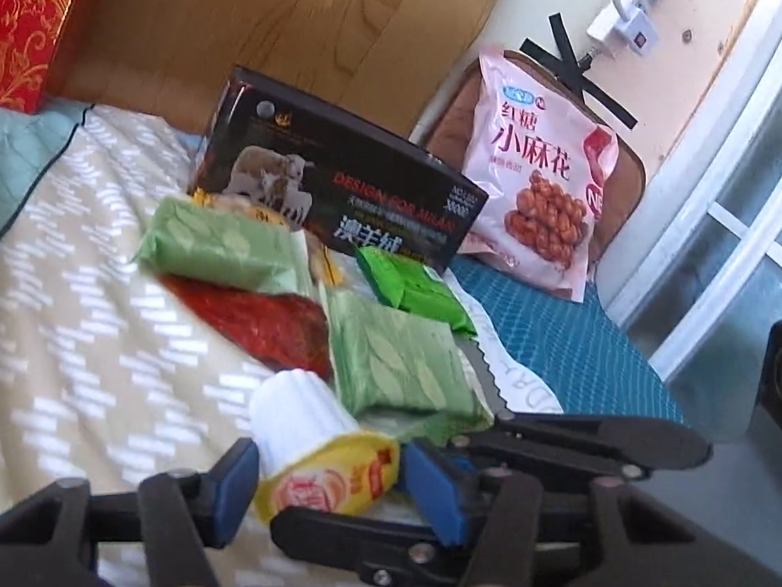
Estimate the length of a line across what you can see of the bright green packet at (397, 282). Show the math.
Actual span: about 7.4 cm
Endpoints: (358, 266), (464, 309)
Apparent span = sqrt((464 - 358)^2 + (309 - 266)^2) = 114 px
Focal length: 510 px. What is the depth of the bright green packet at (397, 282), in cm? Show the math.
Depth = focal length * actual span / apparent span = 510 * 7.4 / 114 = 33.1 cm
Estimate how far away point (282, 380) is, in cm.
16.5
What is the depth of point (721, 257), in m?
0.579
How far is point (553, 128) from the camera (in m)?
0.467
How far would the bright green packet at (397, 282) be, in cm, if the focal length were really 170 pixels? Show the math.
Depth = focal length * actual span / apparent span = 170 * 7.4 / 114 = 11.0 cm
